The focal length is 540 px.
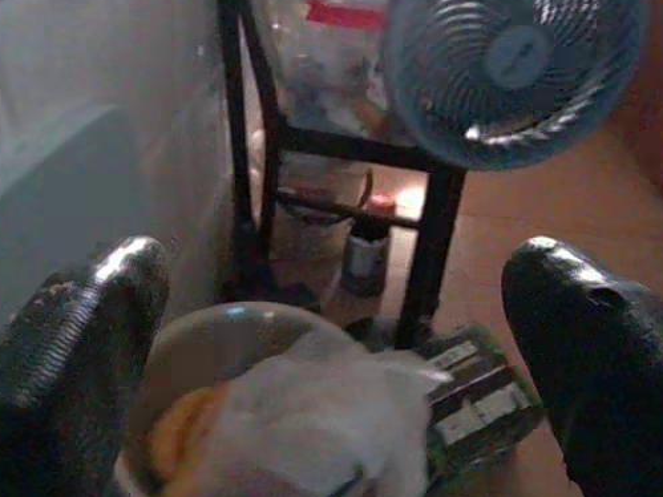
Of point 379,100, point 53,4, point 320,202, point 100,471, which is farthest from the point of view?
point 320,202

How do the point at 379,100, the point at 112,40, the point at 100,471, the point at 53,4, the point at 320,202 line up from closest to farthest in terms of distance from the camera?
1. the point at 100,471
2. the point at 53,4
3. the point at 112,40
4. the point at 379,100
5. the point at 320,202

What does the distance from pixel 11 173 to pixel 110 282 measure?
38.5 centimetres

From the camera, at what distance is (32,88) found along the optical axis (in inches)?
17.12

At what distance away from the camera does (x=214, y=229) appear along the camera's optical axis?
37.43 inches

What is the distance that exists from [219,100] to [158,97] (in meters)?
0.223

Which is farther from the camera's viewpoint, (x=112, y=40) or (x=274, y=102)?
(x=274, y=102)

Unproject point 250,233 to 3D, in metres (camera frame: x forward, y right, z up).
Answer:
(0.986, -0.149, 0.028)

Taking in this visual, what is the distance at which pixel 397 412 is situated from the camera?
0.488 m

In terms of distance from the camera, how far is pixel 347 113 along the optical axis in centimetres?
88.3

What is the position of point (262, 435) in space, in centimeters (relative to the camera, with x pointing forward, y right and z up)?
(50.0, -6.4, -17.3)

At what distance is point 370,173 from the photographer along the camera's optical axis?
1.174 meters

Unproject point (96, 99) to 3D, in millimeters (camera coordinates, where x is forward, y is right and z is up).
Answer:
(531, -238, 151)

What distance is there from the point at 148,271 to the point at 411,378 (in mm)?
434

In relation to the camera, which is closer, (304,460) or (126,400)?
(126,400)

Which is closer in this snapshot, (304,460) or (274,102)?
(304,460)

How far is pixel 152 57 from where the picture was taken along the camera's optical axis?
0.642 meters

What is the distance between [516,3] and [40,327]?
20.94 inches

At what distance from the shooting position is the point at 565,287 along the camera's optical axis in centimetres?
8.4

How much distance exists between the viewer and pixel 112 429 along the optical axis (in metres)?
0.077

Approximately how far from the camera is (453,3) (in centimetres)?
49.6

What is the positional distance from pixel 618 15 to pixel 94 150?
0.500 meters

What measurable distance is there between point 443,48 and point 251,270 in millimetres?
624
